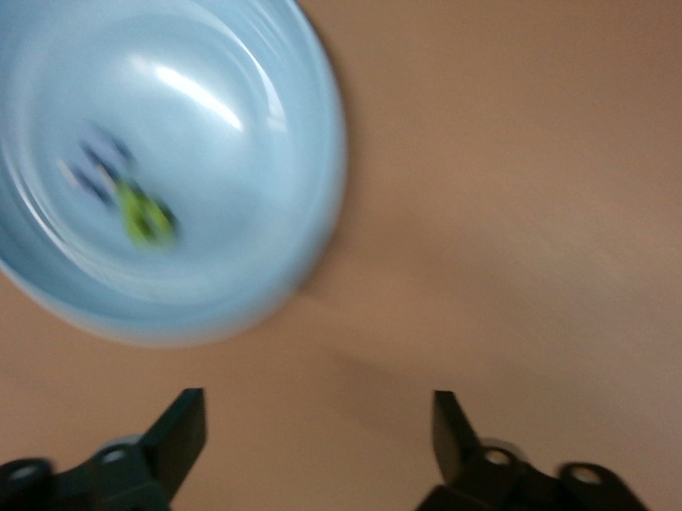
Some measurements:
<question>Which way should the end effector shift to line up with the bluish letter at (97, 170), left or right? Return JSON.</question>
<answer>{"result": "left"}</answer>
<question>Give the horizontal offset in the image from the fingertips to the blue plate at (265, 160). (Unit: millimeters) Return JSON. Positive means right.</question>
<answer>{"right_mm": -31}</answer>
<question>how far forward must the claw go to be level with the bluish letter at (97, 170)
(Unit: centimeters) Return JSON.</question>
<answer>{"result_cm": 6.5}</answer>
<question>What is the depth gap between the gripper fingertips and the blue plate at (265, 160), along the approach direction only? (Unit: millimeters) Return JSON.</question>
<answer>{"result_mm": 60}</answer>
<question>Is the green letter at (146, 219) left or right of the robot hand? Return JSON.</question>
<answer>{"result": "left"}</answer>
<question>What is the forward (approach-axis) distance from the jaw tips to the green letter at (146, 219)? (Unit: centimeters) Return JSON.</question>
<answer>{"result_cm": 6.7}</answer>
